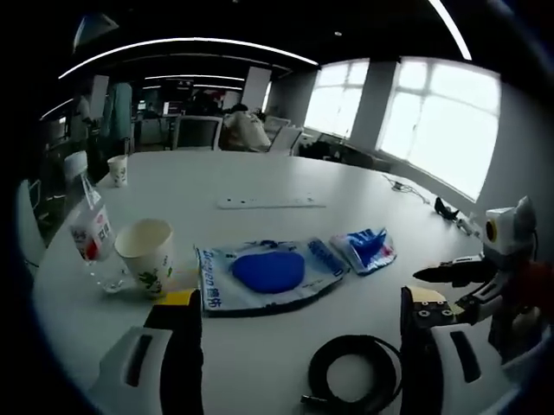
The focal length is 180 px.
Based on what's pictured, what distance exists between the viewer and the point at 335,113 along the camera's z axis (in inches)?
128.34

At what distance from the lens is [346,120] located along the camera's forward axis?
9.953ft

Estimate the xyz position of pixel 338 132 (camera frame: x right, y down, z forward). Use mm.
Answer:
(853, -1557, 3239)

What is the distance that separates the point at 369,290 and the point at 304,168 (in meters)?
0.677

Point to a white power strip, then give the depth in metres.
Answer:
[270,201], 0.465 metres

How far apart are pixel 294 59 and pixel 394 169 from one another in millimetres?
3981

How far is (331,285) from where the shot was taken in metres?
0.261

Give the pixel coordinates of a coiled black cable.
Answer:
(356, 376)

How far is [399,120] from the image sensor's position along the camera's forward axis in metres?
2.099

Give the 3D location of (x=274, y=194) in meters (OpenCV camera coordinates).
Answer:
(-0.055, -0.051, 0.505)

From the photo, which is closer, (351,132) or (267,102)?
(351,132)

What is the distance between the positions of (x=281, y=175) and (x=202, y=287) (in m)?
0.549

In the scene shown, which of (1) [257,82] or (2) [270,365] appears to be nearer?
(2) [270,365]

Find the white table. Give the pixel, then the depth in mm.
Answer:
(346, 181), 813 mm

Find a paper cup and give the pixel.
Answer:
(147,251)

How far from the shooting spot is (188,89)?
6.837ft

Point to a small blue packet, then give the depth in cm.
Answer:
(368, 250), 33.6 cm

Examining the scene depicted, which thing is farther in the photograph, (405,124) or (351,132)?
(351,132)

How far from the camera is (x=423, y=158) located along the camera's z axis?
1.865 meters

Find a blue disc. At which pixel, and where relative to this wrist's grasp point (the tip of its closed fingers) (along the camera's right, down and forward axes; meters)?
(268,272), offset (-0.033, 0.031, 0.117)

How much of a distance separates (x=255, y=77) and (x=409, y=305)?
19.625ft

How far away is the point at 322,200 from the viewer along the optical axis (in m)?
0.548

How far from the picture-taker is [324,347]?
0.162 metres
